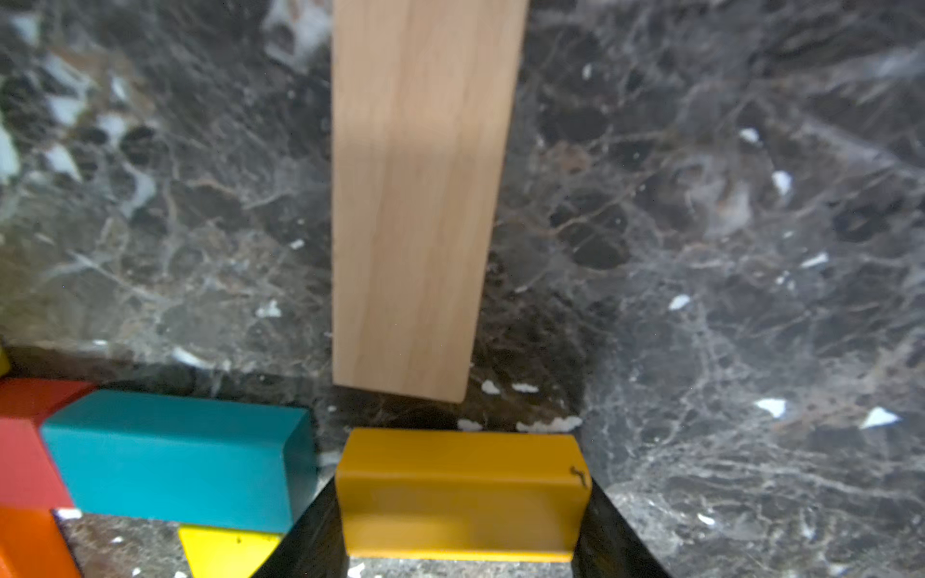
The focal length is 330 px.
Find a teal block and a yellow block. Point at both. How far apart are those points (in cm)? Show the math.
Teal block: at (207, 462), depth ≈ 8.0 cm
Yellow block: at (438, 494), depth ≈ 7.7 cm
Difference across the image ≈ 5.7 cm
Depth difference = 8.0 - 7.7 = 0.3 cm
Distance = √(difference across the image² + depth difference²) = √(5.7² + 0.3²) = 5.7 cm
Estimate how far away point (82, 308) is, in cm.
8.4
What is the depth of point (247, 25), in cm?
6.2
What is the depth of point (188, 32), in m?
0.06
